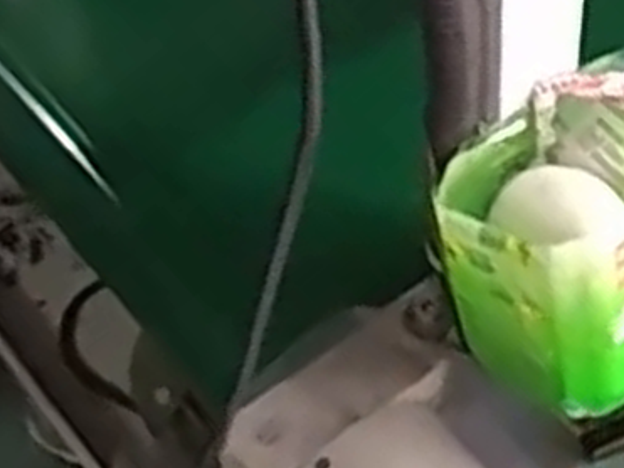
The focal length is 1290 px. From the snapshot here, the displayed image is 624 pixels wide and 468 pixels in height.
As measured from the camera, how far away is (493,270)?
45.5cm

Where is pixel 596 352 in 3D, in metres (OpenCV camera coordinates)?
(0.101, 0.042, 0.455)

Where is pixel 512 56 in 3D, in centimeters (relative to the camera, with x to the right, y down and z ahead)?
(7.2, -6.4, 46.0)

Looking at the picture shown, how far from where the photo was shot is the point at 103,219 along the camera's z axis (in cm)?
111.1

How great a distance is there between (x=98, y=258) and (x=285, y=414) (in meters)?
0.59

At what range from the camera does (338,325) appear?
568mm

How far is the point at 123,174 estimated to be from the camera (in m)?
1.11

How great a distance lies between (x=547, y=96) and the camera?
18.87 inches

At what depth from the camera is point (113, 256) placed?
1121 millimetres

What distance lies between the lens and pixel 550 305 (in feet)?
1.45

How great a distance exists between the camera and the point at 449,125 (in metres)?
0.47

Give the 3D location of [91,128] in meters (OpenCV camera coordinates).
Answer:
(-0.183, -0.089, 1.096)

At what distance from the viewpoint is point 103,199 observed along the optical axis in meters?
1.10

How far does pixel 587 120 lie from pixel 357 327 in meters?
0.15
